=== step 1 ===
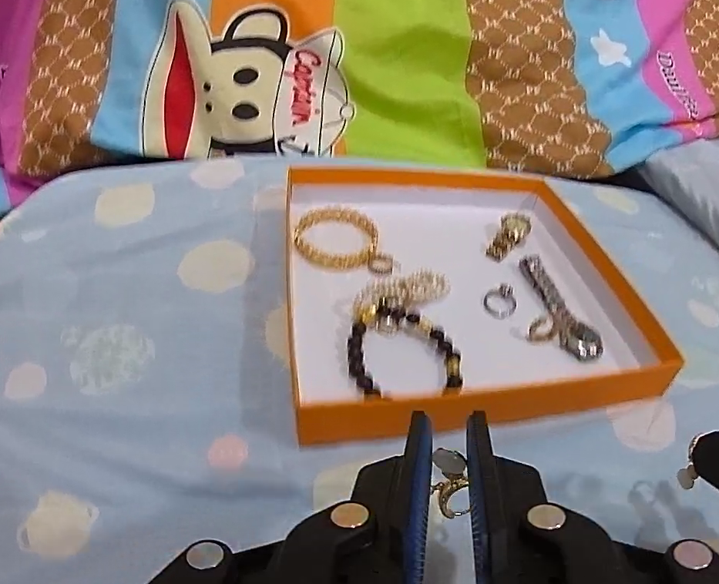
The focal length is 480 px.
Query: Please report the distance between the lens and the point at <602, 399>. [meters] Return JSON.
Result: {"estimate_m": 0.220}
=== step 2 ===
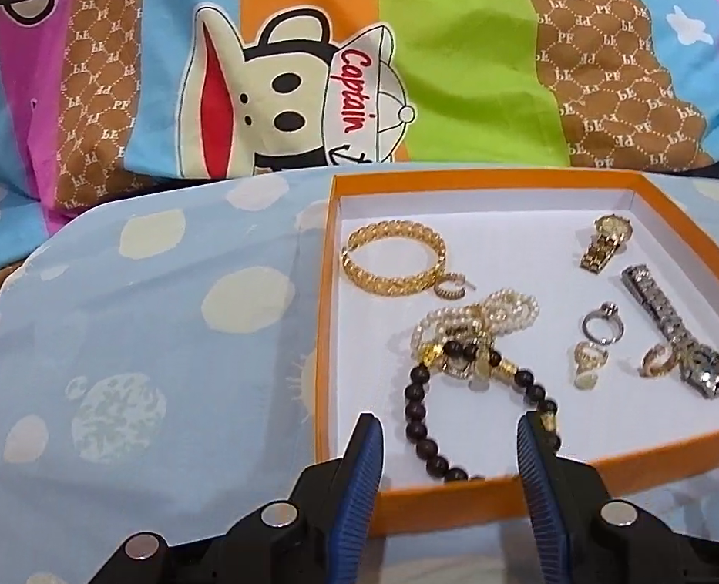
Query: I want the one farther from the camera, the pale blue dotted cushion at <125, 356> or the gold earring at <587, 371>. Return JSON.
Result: {"estimate": "pale blue dotted cushion"}
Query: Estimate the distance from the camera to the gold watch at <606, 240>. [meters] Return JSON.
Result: {"estimate_m": 0.248}
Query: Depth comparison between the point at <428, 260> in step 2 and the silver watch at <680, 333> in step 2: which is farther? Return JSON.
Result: {"estimate": "point at <428, 260> in step 2"}
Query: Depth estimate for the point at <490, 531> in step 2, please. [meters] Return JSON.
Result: {"estimate_m": 0.138}
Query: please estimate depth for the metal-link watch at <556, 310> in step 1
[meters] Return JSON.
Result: {"estimate_m": 0.280}
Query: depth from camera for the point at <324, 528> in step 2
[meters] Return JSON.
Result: {"estimate_m": 0.079}
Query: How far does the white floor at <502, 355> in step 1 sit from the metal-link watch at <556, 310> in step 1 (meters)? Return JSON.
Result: {"estimate_m": 0.057}
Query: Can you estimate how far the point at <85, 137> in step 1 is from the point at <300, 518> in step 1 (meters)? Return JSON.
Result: {"estimate_m": 0.422}
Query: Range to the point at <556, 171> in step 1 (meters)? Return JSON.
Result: {"estimate_m": 0.455}
